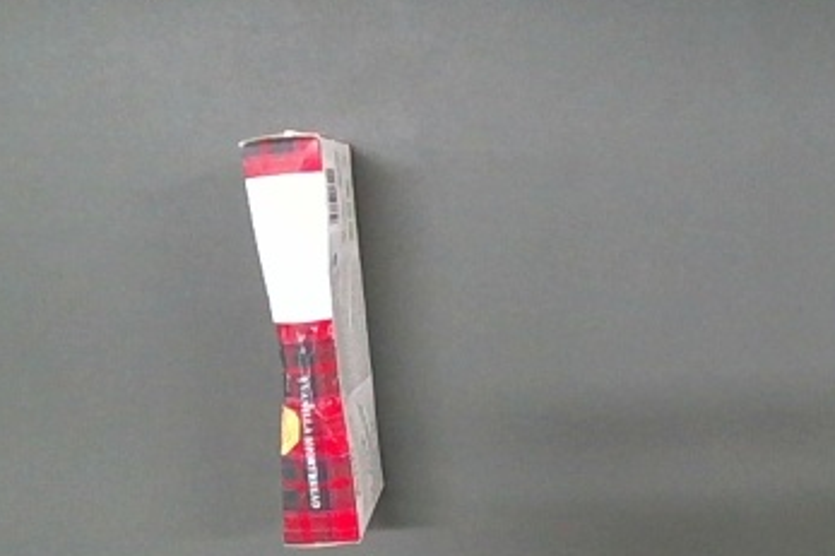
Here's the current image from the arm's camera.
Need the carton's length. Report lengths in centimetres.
~21.5 cm.
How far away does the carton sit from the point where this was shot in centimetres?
~46.9 cm.
